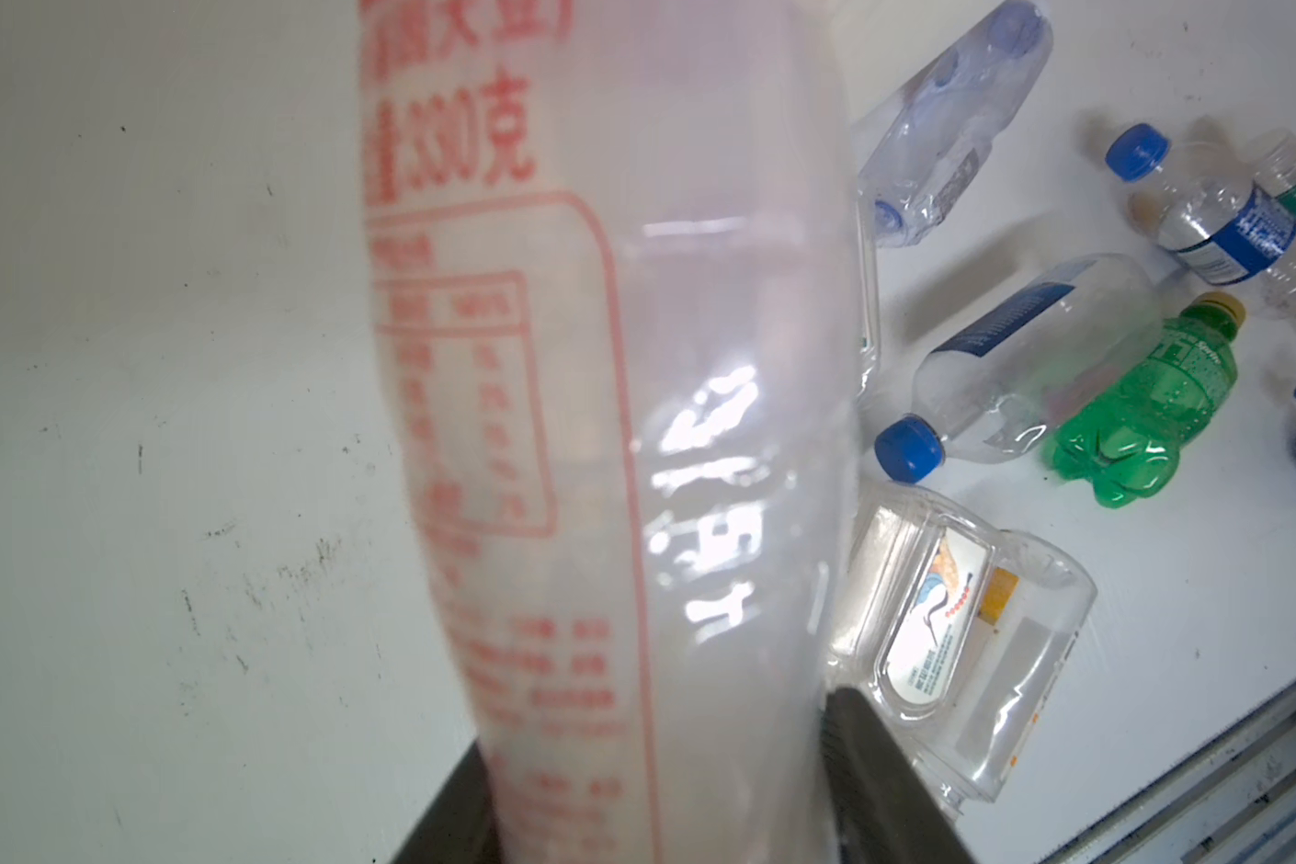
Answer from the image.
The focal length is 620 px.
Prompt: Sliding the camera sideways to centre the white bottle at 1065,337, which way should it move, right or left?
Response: right

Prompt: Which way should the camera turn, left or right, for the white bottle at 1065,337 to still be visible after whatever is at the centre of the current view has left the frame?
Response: right

